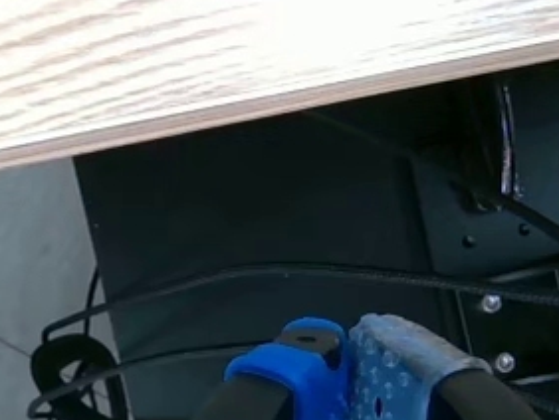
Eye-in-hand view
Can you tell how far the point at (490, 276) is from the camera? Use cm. 38.3 cm
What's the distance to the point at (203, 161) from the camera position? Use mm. 380 mm
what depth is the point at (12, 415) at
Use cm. 83.1 cm
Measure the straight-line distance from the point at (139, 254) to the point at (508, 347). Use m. 0.183 m
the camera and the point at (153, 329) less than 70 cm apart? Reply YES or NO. YES
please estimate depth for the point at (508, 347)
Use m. 0.373 m
